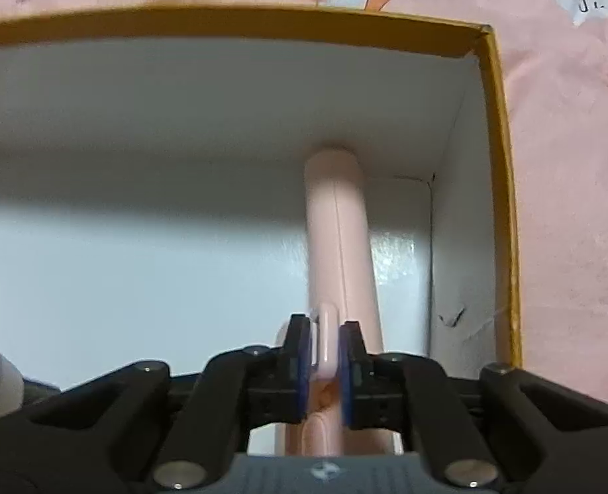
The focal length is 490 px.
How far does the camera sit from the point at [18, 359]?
223 millimeters, roughly.
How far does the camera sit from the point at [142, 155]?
257 millimeters, roughly.
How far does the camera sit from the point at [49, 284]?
237 millimeters, roughly.
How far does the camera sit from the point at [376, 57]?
167 millimeters, roughly.
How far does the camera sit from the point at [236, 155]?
252 millimeters, roughly.
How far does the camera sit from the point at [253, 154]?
248 millimeters, roughly.
